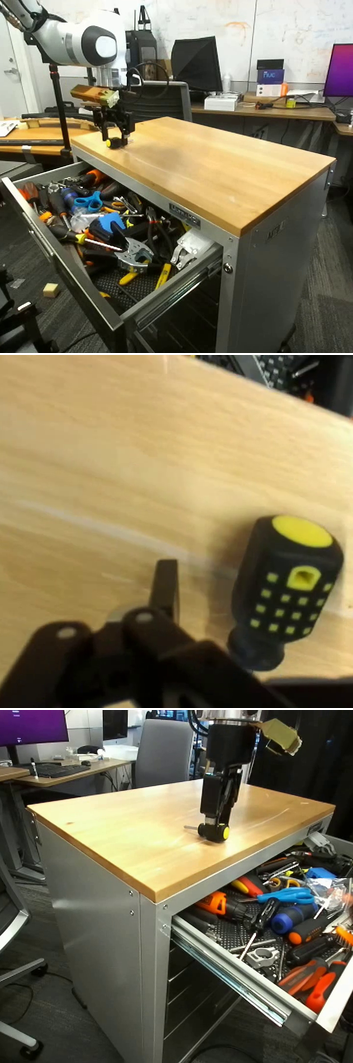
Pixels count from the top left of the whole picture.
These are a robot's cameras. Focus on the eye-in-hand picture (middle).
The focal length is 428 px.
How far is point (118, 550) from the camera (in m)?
0.171
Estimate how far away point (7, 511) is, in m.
0.161
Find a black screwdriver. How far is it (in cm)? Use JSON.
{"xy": [284, 608], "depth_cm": 15.5}
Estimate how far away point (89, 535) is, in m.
0.167
